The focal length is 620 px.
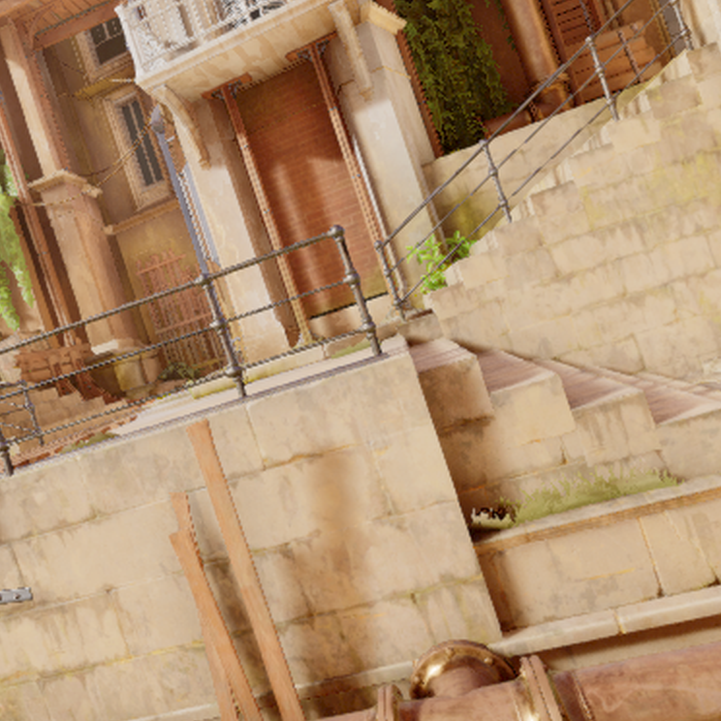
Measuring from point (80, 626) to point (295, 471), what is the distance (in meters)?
2.11

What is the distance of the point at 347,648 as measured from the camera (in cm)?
447

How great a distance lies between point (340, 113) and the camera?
9766 mm

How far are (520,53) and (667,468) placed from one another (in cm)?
897

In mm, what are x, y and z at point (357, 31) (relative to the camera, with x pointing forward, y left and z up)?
(9221, 91, 4931)

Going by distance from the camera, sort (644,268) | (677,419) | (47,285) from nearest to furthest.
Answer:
1. (677,419)
2. (644,268)
3. (47,285)

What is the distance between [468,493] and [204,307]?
12198 millimetres

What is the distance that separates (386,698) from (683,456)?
2482 mm

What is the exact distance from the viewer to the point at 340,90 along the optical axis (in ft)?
31.1

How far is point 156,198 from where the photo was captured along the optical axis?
1582 cm

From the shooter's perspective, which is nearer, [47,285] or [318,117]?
[318,117]

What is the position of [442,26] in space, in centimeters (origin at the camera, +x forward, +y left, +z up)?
(1116, -139, 596)

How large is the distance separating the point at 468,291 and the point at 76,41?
1437 centimetres

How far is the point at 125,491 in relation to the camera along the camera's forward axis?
4463mm

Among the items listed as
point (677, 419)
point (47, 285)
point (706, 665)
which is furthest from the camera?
point (47, 285)

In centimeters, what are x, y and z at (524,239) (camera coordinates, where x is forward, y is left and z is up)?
(719, -177, 136)

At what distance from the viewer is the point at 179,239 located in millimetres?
15430

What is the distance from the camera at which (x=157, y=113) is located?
10.1 metres

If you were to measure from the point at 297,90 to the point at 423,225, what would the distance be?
3.07 meters

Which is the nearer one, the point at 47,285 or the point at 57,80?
the point at 47,285

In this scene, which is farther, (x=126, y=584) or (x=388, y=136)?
(x=388, y=136)

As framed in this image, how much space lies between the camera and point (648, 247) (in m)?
7.15

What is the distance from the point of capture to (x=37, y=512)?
4514 mm
